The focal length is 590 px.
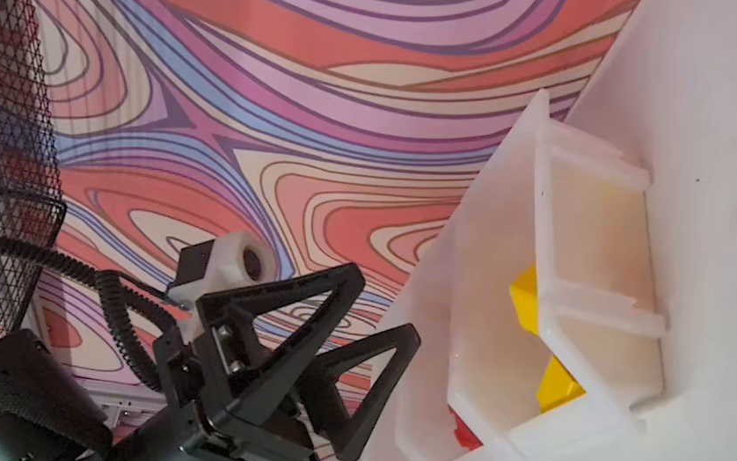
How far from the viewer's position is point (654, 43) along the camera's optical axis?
0.369 meters

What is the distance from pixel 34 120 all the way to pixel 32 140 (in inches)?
0.82

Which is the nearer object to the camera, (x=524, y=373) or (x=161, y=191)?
(x=524, y=373)

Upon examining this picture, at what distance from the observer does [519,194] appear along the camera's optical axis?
40.6 centimetres

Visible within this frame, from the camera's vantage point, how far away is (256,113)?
23.09 inches

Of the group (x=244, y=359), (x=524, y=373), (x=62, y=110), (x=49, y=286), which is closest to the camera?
(x=244, y=359)

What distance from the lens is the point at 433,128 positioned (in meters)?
0.564

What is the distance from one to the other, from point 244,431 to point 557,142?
210mm

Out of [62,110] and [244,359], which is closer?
[244,359]

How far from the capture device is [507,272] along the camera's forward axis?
406mm

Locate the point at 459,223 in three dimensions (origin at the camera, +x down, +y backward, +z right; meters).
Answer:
(-0.004, -0.437, 0.070)

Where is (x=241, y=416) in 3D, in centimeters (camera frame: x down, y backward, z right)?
(8.2, -28.9, -5.5)

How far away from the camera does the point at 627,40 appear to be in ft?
1.336

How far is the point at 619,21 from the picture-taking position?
1.490ft

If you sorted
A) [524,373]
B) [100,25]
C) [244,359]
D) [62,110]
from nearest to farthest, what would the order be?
[244,359], [524,373], [100,25], [62,110]

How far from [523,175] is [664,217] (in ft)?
0.337

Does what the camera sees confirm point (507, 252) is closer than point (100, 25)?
Yes

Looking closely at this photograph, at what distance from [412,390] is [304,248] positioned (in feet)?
0.894

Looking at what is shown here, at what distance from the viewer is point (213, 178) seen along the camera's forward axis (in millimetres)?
656

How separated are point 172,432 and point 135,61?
0.351 meters

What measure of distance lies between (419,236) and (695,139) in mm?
391

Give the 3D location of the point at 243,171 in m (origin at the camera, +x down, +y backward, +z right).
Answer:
(-0.050, -0.644, -0.114)

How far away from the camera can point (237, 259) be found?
0.384 m
